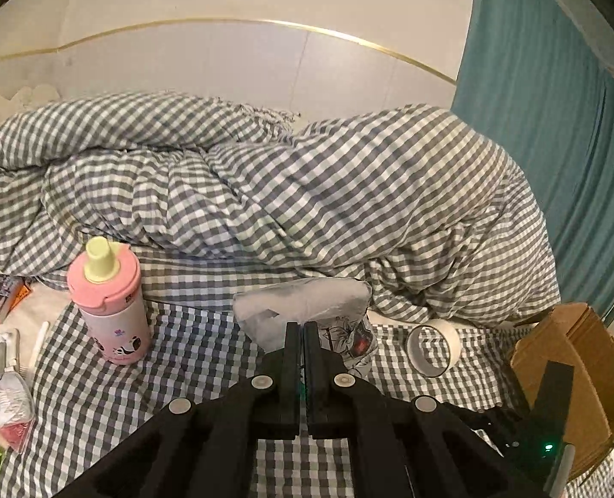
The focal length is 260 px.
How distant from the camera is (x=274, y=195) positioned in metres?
0.288

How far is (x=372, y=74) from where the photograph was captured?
3.021ft

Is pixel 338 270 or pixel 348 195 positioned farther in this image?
pixel 338 270

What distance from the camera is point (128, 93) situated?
0.924 feet

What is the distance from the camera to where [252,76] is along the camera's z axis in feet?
2.943

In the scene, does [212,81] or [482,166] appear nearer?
[482,166]

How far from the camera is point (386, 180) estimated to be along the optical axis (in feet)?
0.961

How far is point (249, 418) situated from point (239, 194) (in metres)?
0.268

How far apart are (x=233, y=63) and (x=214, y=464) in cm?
117.9

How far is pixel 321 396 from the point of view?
0.074 meters

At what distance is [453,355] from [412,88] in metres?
1.125

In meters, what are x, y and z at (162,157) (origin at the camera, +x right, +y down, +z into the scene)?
(-0.203, -0.132, 0.319)

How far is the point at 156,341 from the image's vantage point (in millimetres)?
293

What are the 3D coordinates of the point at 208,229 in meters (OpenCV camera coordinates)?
(-0.111, -0.023, 0.284)

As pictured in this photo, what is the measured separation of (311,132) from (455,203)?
8.35 inches

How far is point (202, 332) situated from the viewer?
1.044 ft

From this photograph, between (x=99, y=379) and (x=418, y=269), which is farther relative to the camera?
(x=418, y=269)

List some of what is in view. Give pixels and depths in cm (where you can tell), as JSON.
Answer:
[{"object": "bunched checked duvet", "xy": [309, 184], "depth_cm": 28.5}, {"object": "cardboard box", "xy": [579, 378]}, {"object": "yellow spout", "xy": [101, 261], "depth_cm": 18.5}, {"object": "teal curtain", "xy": [565, 120]}]
